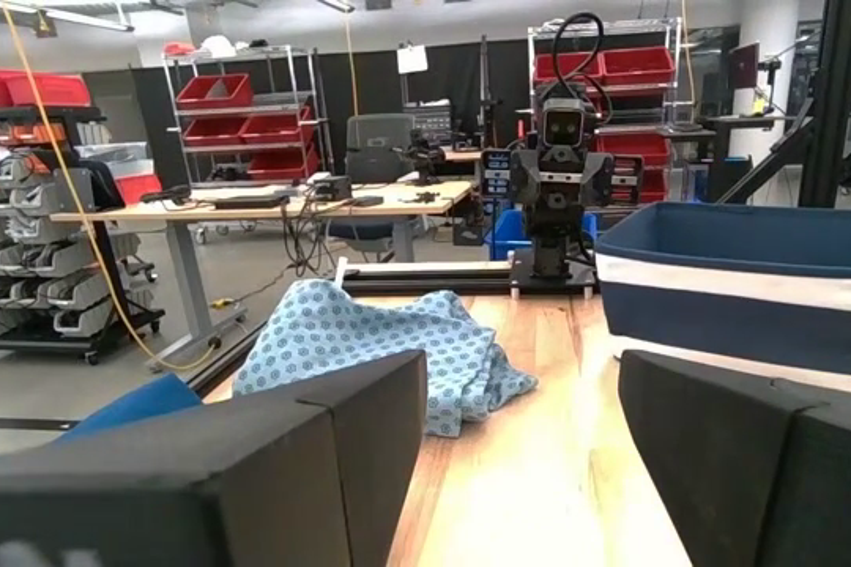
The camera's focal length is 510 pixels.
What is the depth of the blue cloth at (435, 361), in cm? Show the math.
Real size: about 26.4 cm
Opposite edges: (266, 327), (535, 382)
Apparent size = sqrt((535 - 266)^2 + (382 - 327)^2) = 275 px
Distance from the camera = focal length * real size / apparent size = 510 * 26.4 / 275 = 49.0 cm
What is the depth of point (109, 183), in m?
2.219
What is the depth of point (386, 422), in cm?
8.2
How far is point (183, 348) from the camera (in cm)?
256.1
